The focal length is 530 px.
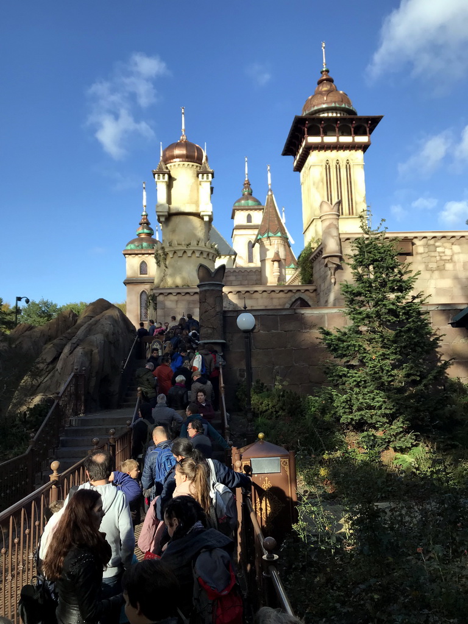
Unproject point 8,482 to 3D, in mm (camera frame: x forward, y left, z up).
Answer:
(9125, 3892, -2944)

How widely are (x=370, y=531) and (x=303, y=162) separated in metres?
35.7

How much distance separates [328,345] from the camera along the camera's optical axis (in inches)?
587

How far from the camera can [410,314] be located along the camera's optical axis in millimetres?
14266

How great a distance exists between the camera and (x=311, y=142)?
36.2 metres

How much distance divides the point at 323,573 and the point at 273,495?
121 centimetres

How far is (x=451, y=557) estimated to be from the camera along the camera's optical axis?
5.75 metres

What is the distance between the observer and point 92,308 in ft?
74.7

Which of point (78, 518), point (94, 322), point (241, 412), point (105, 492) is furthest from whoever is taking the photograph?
point (94, 322)

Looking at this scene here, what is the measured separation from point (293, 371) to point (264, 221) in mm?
46566

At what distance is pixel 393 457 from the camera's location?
39.2 feet

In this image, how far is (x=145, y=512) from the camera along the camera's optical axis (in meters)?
8.57

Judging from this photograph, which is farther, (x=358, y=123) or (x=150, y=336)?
(x=358, y=123)

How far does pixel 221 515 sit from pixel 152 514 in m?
0.70

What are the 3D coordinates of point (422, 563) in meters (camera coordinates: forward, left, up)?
(5.61, -2.00, -2.68)

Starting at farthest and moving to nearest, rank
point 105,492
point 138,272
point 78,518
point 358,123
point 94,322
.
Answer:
1. point 138,272
2. point 358,123
3. point 94,322
4. point 105,492
5. point 78,518

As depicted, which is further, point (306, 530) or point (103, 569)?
point (306, 530)

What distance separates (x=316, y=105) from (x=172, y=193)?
12.6m

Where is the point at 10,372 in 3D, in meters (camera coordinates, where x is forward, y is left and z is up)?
(16.72, 7.09, -1.92)

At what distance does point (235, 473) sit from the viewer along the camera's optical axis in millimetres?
5266

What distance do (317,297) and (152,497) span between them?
25.2 metres

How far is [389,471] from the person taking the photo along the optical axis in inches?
422

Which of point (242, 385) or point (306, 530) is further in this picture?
point (242, 385)
